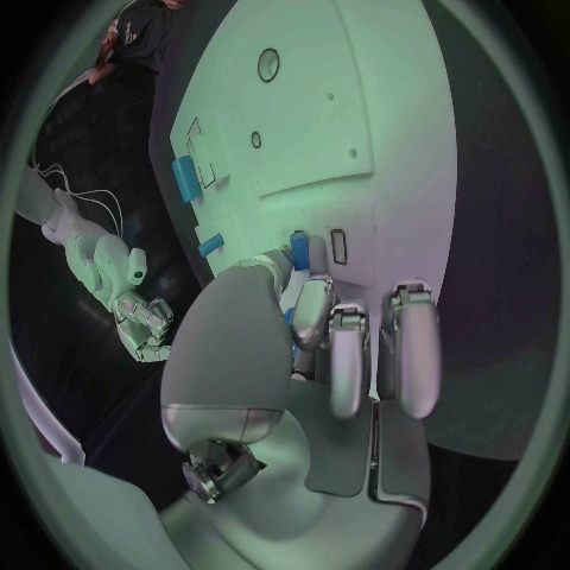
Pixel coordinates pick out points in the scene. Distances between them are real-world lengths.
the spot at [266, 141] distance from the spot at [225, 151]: 7.5 centimetres
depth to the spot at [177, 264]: 104.2 centimetres
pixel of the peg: [299, 249]
